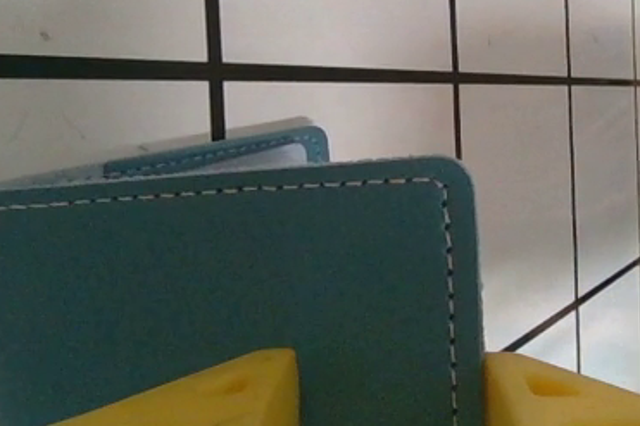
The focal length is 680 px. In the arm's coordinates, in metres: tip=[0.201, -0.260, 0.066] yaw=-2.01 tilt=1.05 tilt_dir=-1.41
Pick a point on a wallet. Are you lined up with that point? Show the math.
Wallet: at (126, 275)
Spot straight below the gripper: (384, 385)
Error right in the image: about -0.023 m
Error up in the image: about 0.016 m
Image right, in the arm's axes = (cos(yaw), sin(yaw)) = (cos(-2.01), sin(-2.01)) = (-0.425, -0.905)
Image up, in the arm's axes = (-sin(yaw), cos(yaw)) = (0.905, -0.425)
Move = error right * image right + error up * image up = -0.023 * (-0.425, -0.905) + 0.016 * (0.905, -0.425) = (0.024, 0.014) m
Goal = tip + move = (0.201, -0.260) + (0.024, 0.014) = (0.225, -0.246) m
Distance to move = sqrt(0.024^2 + 0.014^2) = 0.028 m
Lined up (within 0.02 m)? 0.028 >= 0.02, so no
